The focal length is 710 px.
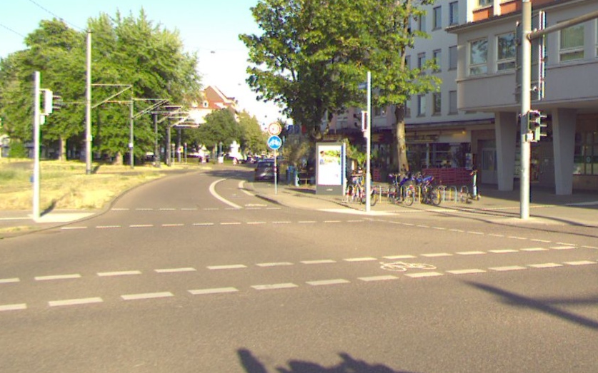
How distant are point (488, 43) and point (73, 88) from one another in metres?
53.0

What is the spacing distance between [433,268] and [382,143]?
152 ft

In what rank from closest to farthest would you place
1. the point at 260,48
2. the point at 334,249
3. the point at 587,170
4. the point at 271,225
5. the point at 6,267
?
the point at 6,267 < the point at 334,249 < the point at 271,225 < the point at 587,170 < the point at 260,48

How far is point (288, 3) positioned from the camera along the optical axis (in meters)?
39.7

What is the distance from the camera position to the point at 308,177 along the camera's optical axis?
4034 cm

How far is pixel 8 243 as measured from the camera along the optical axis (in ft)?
42.9

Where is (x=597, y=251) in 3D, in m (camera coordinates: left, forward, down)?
(-5.02, 11.44, 1.06)

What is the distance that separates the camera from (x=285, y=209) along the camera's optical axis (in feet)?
75.7

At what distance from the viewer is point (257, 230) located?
49.6 ft

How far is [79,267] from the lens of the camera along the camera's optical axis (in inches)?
388

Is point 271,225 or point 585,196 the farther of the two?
point 585,196

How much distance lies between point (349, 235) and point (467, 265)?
183 inches

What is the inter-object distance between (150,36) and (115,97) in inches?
287

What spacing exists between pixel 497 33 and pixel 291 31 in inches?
502

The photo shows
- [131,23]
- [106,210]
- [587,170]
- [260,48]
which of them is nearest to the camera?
[106,210]

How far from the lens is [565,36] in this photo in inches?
1137

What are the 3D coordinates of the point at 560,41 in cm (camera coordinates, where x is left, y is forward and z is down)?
(-1111, 2876, -592)

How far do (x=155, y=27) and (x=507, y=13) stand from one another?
5277 cm

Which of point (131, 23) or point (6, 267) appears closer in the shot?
point (6, 267)

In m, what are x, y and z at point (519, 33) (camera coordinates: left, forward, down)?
(-6.93, 21.49, -4.63)

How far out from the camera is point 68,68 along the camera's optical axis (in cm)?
7517

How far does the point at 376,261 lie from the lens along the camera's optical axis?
10253mm

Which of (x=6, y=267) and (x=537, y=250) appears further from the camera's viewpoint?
(x=537, y=250)
